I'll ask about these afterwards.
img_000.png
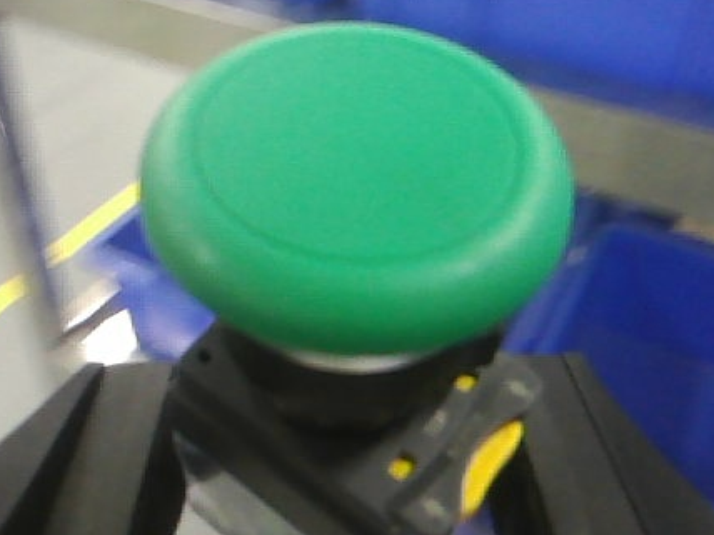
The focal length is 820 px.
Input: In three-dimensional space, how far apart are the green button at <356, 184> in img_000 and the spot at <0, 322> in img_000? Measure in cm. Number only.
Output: 167.5
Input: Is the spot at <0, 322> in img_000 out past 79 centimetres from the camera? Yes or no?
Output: Yes
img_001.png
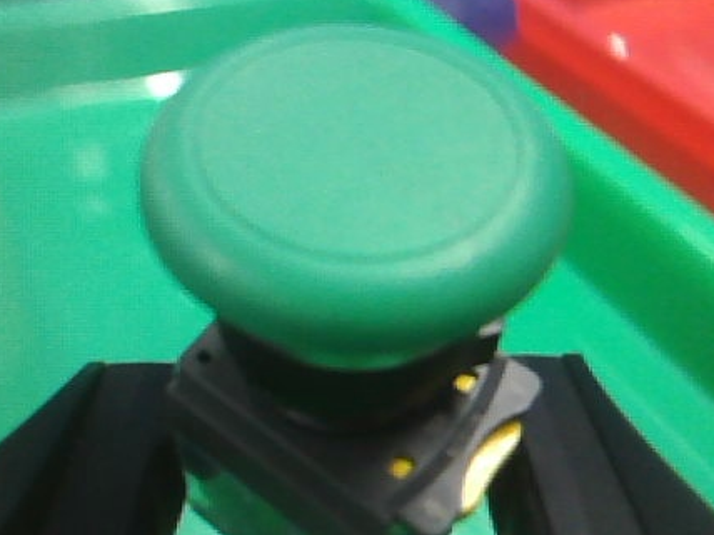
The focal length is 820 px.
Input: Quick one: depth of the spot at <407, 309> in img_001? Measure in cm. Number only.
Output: 6.9
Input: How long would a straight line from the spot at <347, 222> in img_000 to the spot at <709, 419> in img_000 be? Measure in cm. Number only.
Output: 95.0
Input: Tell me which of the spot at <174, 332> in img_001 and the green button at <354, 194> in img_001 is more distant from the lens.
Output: spot at <174, 332> in img_001
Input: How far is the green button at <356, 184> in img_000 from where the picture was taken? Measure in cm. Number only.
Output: 9.2
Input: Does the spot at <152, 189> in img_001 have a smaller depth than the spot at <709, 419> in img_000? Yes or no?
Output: Yes
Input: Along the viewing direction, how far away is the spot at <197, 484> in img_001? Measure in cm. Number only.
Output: 10.0
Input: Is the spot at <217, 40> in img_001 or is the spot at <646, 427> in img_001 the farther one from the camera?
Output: spot at <217, 40> in img_001
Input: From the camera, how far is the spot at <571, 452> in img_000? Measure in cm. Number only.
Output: 9.6
